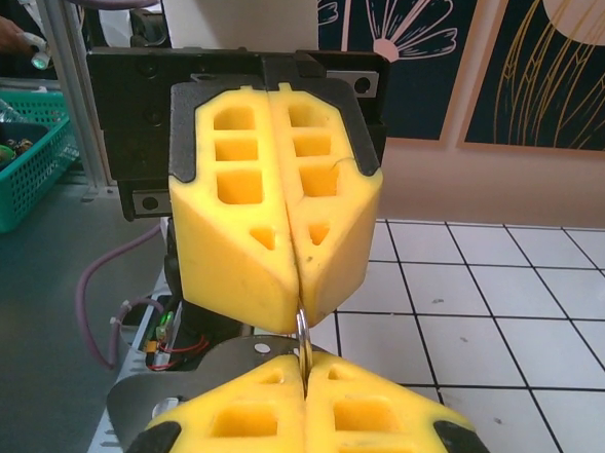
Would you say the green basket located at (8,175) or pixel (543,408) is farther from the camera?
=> The green basket located at (8,175)
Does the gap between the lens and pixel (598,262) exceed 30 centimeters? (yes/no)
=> Yes
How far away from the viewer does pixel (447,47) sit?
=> ~59.7 centimeters
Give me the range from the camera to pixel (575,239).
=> ~66.2 centimeters
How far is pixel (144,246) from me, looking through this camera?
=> ~58.0 centimeters
